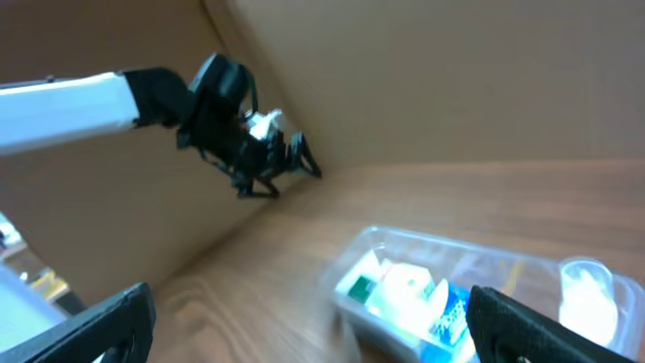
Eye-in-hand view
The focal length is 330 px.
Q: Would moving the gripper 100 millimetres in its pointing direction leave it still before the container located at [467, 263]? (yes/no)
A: Yes
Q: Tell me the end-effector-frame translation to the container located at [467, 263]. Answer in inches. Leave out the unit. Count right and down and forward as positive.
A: +7.6, +8.2, +10.9
